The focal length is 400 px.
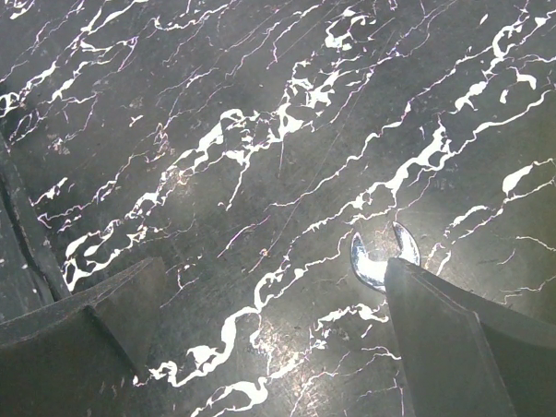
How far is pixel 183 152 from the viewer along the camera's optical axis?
0.355m

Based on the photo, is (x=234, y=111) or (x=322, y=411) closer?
(x=322, y=411)

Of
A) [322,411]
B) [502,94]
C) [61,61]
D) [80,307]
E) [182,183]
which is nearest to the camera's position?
[80,307]

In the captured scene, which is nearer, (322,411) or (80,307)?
(80,307)

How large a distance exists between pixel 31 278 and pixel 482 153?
0.398 metres

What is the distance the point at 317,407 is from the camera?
27.3 centimetres

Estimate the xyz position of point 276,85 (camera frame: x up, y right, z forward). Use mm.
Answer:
(106, -2, 348)

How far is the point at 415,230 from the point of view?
0.939 ft

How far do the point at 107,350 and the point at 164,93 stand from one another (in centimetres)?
31.5

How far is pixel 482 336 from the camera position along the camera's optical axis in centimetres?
7.8

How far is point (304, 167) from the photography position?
321 millimetres

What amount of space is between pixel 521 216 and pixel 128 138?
1.085ft

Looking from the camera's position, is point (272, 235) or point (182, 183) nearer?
point (272, 235)

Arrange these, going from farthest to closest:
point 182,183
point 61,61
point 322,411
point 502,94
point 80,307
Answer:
point 61,61 → point 182,183 → point 502,94 → point 322,411 → point 80,307

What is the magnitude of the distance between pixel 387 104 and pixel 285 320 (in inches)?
7.28

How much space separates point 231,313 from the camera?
12.05 inches

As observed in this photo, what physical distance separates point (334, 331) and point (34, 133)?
0.356m

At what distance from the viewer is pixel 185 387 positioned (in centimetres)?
30.0

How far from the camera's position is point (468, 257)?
0.894ft

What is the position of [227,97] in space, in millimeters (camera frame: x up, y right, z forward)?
(99, -45, 357)

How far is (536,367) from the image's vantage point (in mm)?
63

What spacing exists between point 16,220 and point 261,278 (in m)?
0.261

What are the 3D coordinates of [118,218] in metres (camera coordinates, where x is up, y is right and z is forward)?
(-0.009, -0.142, 0.355)
